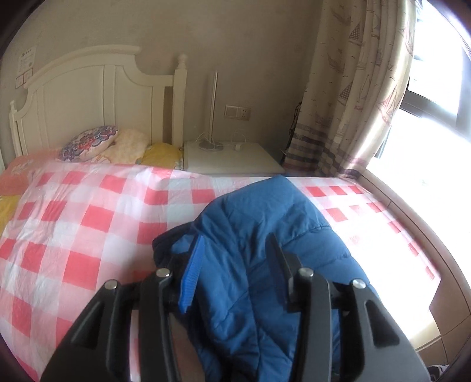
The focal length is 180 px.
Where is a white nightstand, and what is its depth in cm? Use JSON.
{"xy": [252, 161], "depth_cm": 98.3}
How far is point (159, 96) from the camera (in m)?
0.872
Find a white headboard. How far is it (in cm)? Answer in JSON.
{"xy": [108, 84], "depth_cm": 72.2}
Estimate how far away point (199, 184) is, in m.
0.469
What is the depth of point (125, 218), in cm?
29.9
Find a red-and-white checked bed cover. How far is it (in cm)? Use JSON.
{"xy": [84, 226], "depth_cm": 22.9}
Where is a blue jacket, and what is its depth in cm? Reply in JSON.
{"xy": [238, 324], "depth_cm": 13.8}
